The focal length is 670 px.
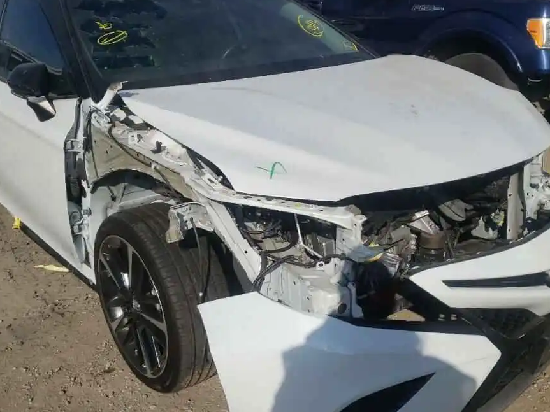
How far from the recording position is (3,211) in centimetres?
521

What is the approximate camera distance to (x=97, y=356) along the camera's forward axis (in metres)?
3.28

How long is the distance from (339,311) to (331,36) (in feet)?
7.04

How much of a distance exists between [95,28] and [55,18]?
210 mm

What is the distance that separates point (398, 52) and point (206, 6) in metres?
3.21

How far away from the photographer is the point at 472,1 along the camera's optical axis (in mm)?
5894

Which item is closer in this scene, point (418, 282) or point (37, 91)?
point (418, 282)

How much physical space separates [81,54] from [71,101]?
240mm

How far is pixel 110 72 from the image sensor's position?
10.0ft

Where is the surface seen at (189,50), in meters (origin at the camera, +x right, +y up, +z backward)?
(-0.41, 0.75, -3.28)

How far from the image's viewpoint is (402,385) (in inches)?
82.5

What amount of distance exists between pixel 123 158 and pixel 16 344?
50.2 inches

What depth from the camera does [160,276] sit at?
103 inches

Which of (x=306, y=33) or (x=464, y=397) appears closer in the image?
(x=464, y=397)

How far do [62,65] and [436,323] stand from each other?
2079 millimetres

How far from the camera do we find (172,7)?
3.48 meters

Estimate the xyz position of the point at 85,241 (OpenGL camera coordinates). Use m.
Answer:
(-0.92, -0.17, -3.23)

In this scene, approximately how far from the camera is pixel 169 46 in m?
3.26

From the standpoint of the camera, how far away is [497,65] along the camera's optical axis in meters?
5.86

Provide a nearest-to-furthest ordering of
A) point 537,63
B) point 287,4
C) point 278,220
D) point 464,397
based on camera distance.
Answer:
point 464,397, point 278,220, point 287,4, point 537,63

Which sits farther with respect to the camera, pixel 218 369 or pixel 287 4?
pixel 287 4

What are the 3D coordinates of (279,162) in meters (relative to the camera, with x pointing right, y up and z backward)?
(0.01, 0.15, -2.32)

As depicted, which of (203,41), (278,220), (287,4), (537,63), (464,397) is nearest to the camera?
(464,397)
